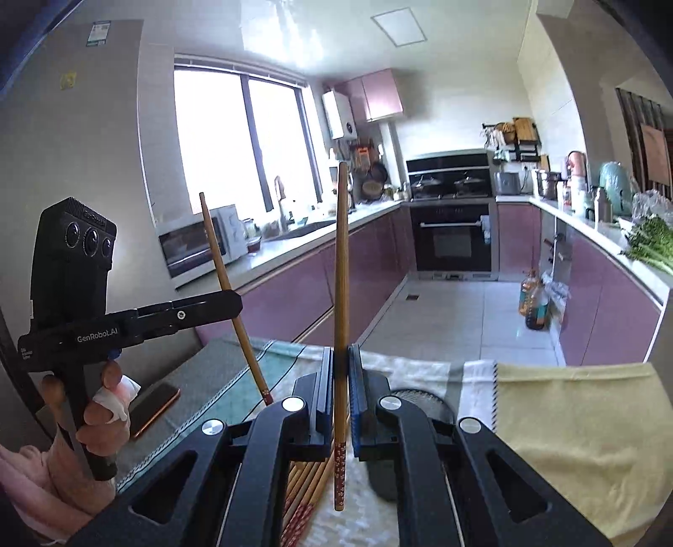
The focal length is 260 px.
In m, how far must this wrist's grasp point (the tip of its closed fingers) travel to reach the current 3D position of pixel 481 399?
0.262

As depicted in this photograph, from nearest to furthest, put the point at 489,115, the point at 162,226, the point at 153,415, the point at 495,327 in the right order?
the point at 153,415, the point at 162,226, the point at 495,327, the point at 489,115

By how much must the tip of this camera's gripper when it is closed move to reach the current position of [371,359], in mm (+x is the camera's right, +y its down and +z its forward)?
(54, 77, 285)

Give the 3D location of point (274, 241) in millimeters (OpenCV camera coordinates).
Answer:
(-350, -275, 1381)

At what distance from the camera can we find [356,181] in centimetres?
254.9

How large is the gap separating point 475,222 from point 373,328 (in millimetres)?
1278

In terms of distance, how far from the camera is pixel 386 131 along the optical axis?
238.6cm

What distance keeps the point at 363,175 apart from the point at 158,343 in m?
2.602

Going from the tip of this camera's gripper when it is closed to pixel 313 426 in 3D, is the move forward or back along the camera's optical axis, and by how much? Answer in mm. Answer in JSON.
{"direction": "back", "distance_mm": 58}

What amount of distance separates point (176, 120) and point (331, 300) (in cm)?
133.3

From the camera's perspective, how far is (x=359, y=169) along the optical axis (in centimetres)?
255.4

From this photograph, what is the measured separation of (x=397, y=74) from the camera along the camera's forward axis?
1973 millimetres

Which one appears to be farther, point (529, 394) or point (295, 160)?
point (295, 160)

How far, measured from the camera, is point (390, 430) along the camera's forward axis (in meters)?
0.070

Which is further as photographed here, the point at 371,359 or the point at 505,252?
the point at 505,252

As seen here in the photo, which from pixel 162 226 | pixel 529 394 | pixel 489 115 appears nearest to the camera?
pixel 529 394

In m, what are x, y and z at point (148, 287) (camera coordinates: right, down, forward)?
(-0.442, -0.009, 0.486)

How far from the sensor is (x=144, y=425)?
31.6cm

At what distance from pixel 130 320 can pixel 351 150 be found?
283.6 cm

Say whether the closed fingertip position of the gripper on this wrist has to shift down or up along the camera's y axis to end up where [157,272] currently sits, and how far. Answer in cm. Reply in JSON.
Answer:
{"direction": "up", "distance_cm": 8.2}

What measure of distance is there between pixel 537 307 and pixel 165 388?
188.4cm

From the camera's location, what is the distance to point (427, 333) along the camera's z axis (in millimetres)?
1662

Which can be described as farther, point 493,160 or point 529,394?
point 493,160

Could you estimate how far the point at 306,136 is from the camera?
2.137 m

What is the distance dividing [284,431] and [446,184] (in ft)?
8.396

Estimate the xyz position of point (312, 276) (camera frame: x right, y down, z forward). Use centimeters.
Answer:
(-11.7, -6.8, 118.2)

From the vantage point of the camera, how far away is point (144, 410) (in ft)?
1.158
